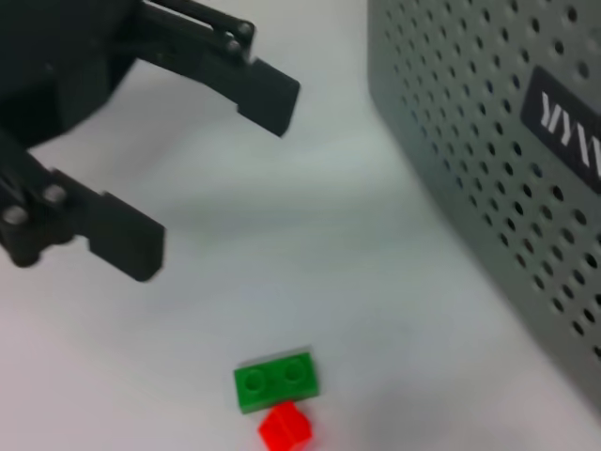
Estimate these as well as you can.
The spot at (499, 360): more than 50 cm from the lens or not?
Nope.
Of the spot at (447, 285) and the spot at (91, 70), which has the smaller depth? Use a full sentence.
Looking at the spot at (447, 285) and the spot at (91, 70), what sits nearer the lens is the spot at (91, 70).
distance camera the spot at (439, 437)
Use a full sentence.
From the lens, the spot at (439, 437) is about 21.9 cm away.
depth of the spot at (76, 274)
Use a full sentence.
The camera sees the spot at (76, 274) at a depth of 26.8 cm.
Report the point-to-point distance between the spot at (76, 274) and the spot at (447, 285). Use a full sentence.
The segment joining the spot at (76, 274) and the spot at (447, 285) has a length of 17.1 cm.
